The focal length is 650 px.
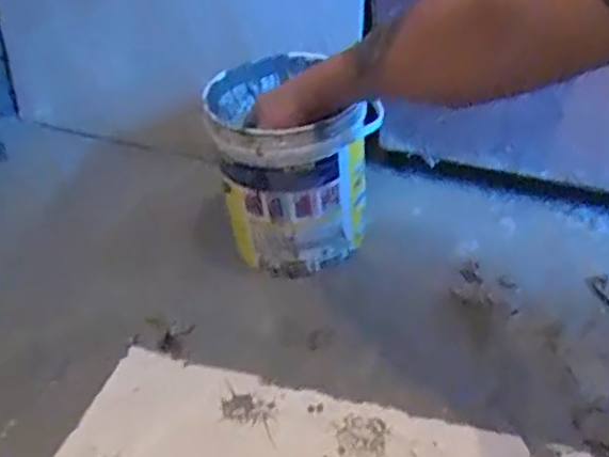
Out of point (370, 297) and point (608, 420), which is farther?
point (370, 297)

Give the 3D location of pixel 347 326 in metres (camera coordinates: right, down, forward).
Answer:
(0.046, 0.105, 0.694)

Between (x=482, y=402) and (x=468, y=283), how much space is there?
0.152m

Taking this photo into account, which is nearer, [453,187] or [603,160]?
[603,160]

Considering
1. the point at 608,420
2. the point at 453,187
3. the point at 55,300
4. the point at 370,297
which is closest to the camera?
the point at 608,420

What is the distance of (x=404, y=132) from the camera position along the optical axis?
787 mm

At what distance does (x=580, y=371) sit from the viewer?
59.0 cm

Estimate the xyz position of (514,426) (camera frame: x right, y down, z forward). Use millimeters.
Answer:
(180, 169, 549)

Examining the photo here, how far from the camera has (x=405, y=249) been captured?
75.6 cm

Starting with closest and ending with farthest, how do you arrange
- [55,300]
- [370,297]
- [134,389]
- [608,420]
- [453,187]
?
1. [608,420]
2. [134,389]
3. [370,297]
4. [453,187]
5. [55,300]

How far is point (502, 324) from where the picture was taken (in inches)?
25.14

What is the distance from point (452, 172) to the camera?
2.762 ft

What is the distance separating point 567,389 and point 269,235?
0.336m

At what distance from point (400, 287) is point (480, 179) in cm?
20.4

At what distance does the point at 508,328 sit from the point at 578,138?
23.2 centimetres

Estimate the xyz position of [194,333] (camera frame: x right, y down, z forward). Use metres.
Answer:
(-0.118, 0.112, 0.695)

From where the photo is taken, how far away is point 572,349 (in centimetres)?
60.7

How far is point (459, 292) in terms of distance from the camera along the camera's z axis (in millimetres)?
696

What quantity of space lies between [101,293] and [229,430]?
49.0 cm

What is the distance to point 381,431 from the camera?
1.806 ft

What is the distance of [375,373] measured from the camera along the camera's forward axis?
0.627 m

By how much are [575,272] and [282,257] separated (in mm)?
323

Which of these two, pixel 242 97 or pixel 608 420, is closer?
pixel 608 420
